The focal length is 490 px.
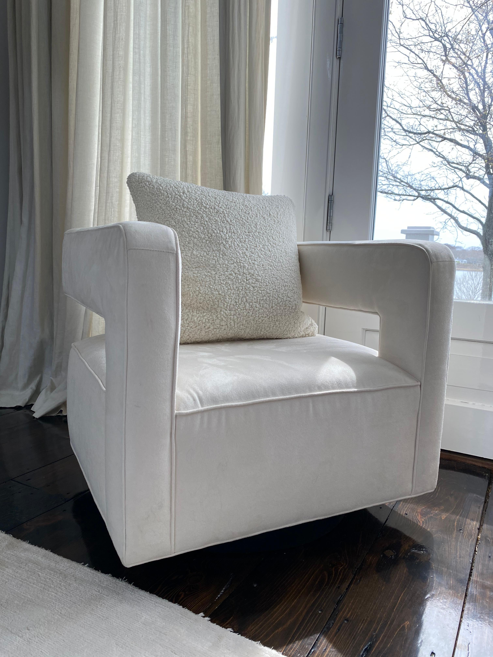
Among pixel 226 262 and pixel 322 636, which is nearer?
pixel 322 636

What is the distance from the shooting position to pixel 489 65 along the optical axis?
5.09 feet

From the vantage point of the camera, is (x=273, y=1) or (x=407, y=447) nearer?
(x=407, y=447)

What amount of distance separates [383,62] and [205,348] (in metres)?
1.28

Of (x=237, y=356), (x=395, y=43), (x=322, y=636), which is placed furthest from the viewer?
(x=395, y=43)

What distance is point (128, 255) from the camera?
0.77 m

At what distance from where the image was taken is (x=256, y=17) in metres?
1.75

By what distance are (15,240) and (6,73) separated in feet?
2.42

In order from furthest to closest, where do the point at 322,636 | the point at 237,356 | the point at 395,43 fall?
the point at 395,43
the point at 237,356
the point at 322,636

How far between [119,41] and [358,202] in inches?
41.2

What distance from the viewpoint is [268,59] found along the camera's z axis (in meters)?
1.78

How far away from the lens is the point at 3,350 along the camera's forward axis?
81.0 inches

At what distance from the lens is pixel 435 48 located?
1639mm

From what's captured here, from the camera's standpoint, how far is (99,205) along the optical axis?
1.84m

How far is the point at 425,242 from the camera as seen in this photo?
1.09 metres

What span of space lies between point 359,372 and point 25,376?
1.52 m

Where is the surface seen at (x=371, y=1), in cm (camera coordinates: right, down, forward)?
(44, -115, 172)

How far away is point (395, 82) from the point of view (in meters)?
1.72

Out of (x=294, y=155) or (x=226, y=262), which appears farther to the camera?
(x=294, y=155)

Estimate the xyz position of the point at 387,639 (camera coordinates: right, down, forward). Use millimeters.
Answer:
(236, 518, 815)

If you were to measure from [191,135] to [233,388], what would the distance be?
1.23 meters

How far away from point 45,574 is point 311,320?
88cm

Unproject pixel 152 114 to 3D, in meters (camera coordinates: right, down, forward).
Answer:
(-0.35, -0.80, 1.81)
